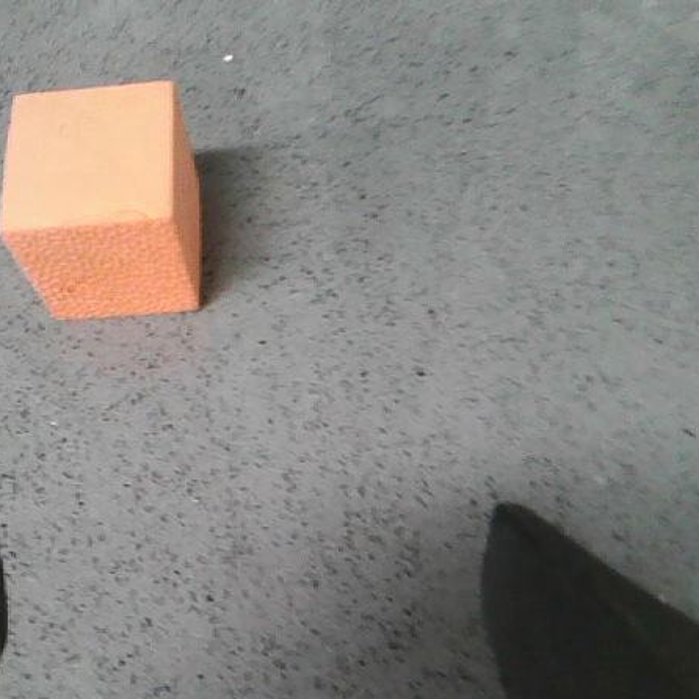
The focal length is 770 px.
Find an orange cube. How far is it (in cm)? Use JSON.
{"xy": [101, 202], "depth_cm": 25.9}
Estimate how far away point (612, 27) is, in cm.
35.4
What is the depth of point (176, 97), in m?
0.280
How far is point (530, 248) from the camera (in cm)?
30.6
